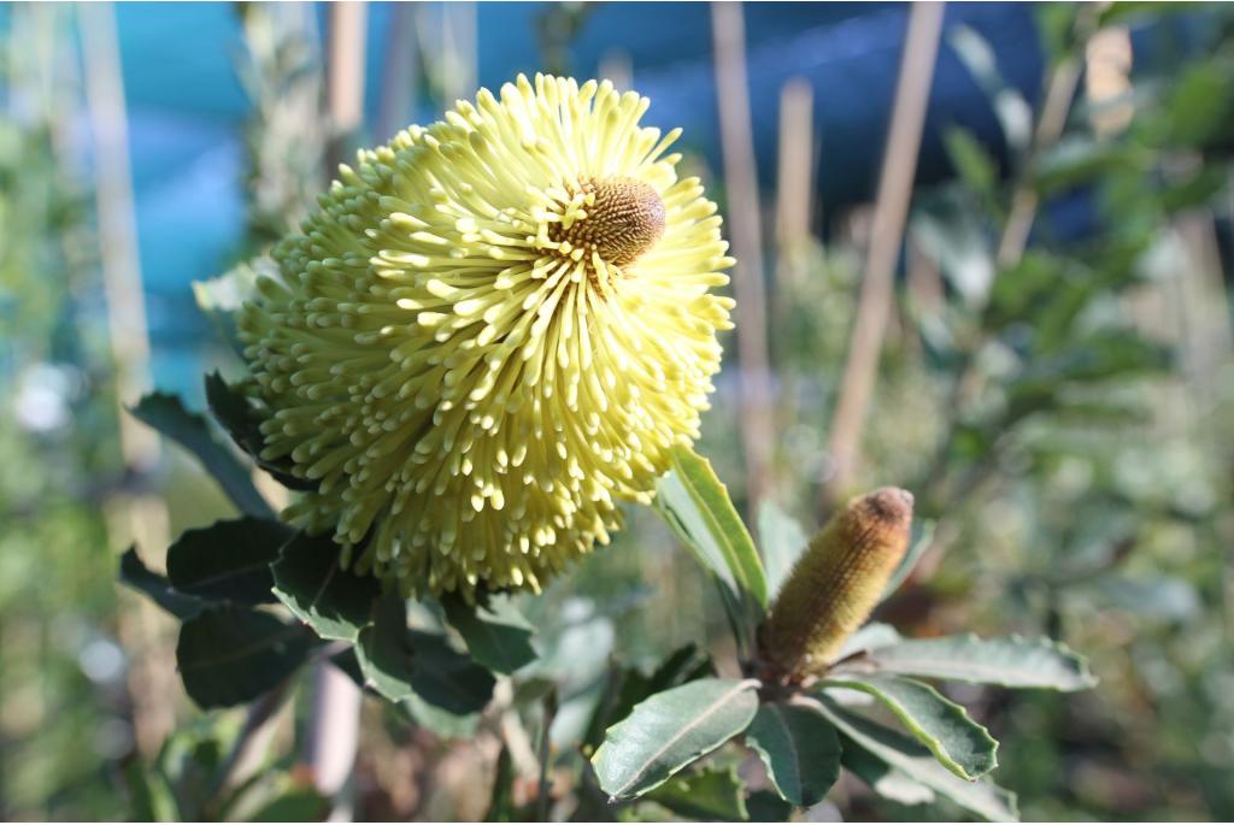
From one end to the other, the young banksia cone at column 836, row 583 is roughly 44 mm.
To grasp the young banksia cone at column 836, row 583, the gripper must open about 17 mm.
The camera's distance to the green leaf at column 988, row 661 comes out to 295 mm.
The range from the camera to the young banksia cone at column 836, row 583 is 280 mm.
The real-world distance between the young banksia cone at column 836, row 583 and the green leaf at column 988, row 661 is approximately 41 mm.
